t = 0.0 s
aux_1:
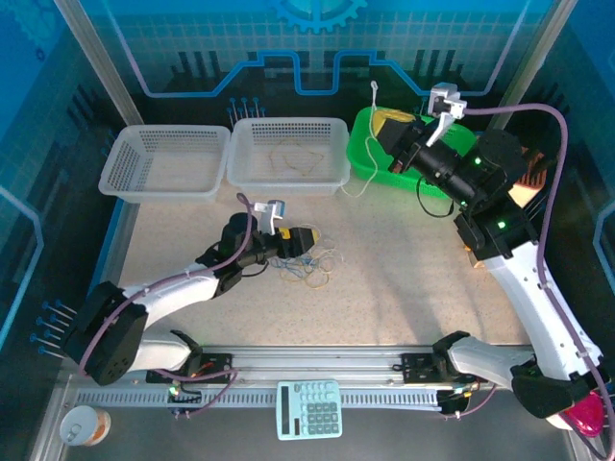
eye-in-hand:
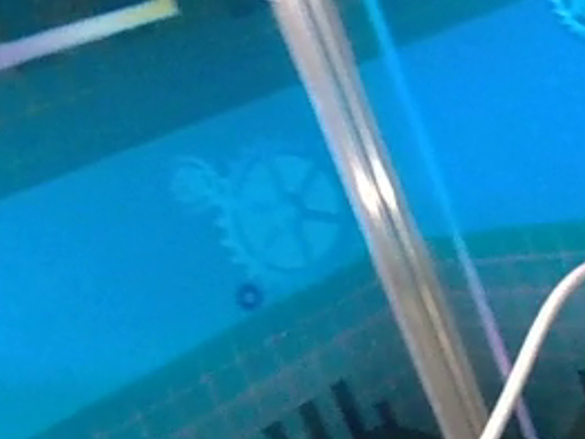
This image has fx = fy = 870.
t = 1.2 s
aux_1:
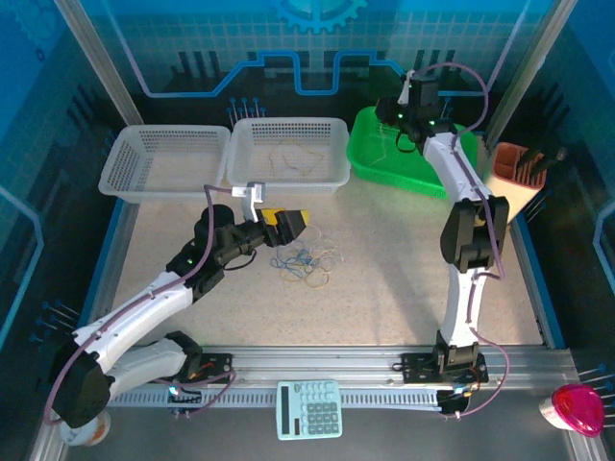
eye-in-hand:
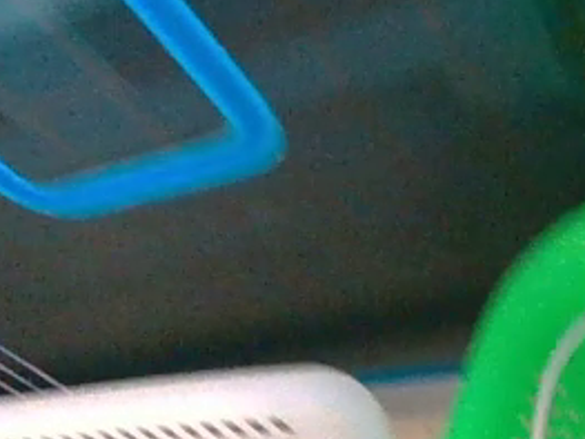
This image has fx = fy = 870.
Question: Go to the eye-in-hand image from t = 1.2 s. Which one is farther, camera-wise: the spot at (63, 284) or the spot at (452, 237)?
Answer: the spot at (63, 284)

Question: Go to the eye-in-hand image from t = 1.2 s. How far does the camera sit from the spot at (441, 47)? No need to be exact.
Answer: 26 centimeters

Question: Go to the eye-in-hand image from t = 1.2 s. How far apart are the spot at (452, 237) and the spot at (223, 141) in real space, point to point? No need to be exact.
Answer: 9 centimeters

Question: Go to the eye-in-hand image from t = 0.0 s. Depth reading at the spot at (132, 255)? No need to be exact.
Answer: 81 centimeters

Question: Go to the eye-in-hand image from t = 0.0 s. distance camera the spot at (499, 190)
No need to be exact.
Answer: 80 centimeters

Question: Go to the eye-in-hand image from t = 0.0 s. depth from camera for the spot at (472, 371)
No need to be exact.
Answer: 94 centimeters

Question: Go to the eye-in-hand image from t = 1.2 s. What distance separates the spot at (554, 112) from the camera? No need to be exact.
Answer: 27 centimeters

